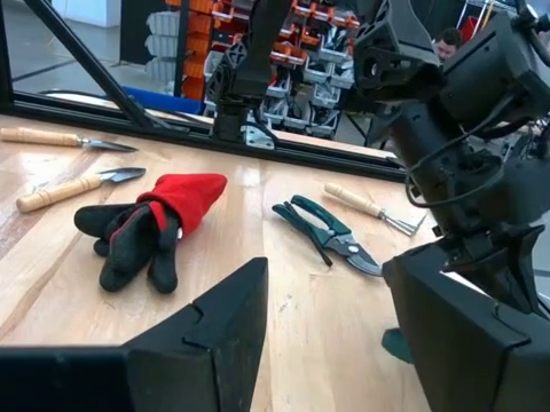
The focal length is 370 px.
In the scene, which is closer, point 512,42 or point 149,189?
point 512,42

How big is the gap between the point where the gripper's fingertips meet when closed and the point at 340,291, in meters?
0.291

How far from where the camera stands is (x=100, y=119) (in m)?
0.620

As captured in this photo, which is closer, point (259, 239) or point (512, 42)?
point (512, 42)

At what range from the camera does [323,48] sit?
202.5cm

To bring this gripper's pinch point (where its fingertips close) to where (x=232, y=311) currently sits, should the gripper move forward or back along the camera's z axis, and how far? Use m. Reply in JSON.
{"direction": "back", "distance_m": 0.038}

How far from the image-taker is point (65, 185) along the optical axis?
16.99 inches

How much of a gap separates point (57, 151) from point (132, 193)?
15.1 centimetres

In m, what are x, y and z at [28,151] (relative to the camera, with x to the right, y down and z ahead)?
(-0.332, -0.073, 0.514)

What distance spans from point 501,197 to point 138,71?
4081 millimetres

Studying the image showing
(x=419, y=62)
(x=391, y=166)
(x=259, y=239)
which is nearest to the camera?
(x=419, y=62)

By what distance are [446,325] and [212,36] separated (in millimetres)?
2382

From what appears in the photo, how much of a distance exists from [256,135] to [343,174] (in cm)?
17.2

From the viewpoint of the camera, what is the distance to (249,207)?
1.641 ft

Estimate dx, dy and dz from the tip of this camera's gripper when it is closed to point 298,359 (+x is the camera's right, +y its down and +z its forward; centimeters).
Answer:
(0.3, 10.6, 19.1)

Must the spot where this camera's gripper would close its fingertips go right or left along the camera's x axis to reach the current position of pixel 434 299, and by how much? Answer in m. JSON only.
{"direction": "right", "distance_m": 0.018}

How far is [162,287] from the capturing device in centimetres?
32.5

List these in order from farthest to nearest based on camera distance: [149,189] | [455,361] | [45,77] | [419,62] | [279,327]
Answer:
[45,77] > [149,189] > [279,327] > [419,62] > [455,361]

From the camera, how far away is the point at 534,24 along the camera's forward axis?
0.785 feet

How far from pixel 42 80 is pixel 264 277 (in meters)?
3.726

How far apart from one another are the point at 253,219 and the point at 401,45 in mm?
267

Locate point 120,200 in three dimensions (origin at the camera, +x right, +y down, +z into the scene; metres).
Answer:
(-0.183, -0.006, 0.452)

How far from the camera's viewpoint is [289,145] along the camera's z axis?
0.702 meters

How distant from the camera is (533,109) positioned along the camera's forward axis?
0.815 ft

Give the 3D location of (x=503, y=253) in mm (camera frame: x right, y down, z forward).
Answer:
(174, 36, 272)

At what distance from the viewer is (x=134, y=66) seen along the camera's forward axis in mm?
3906

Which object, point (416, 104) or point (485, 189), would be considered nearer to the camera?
point (485, 189)
